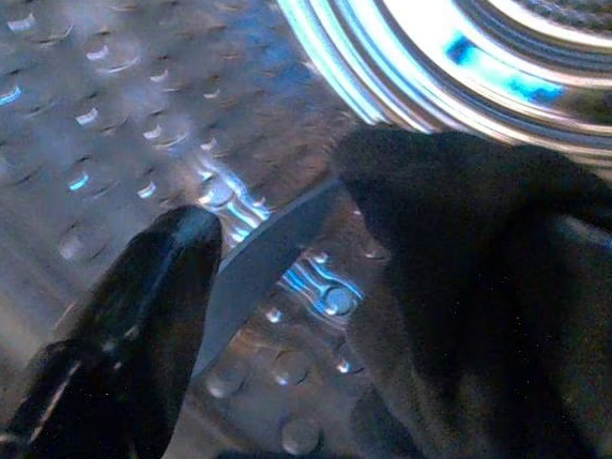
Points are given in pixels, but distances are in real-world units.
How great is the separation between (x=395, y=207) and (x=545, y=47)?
1.311 ft

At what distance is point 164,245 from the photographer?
73 mm

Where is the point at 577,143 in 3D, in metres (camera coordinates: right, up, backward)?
(0.250, 0.079, -0.397)

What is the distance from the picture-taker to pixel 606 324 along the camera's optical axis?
0.07 metres

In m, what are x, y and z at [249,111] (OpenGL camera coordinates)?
(-0.047, 0.099, -0.362)

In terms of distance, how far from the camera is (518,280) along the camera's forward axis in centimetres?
7.9

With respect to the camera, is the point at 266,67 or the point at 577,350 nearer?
the point at 577,350

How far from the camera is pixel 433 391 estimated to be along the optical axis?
0.317 ft

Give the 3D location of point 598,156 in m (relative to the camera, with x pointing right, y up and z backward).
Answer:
(0.264, 0.066, -0.389)

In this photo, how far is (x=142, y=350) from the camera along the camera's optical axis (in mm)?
61

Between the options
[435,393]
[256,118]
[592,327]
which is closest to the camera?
[592,327]

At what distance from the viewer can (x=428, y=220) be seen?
0.288 feet

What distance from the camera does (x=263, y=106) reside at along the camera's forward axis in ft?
1.23

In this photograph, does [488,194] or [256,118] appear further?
[256,118]

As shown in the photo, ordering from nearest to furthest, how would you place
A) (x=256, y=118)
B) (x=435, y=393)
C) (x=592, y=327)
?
(x=592, y=327) → (x=435, y=393) → (x=256, y=118)

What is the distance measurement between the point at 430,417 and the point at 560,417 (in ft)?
0.10

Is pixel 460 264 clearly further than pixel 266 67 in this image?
No

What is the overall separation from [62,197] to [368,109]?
0.31 m

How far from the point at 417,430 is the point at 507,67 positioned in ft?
1.34

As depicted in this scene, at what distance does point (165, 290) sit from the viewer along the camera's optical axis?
6.7 centimetres

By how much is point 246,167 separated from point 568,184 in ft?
0.91

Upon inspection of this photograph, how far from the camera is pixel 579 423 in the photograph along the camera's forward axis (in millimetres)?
70

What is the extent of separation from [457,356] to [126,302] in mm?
66
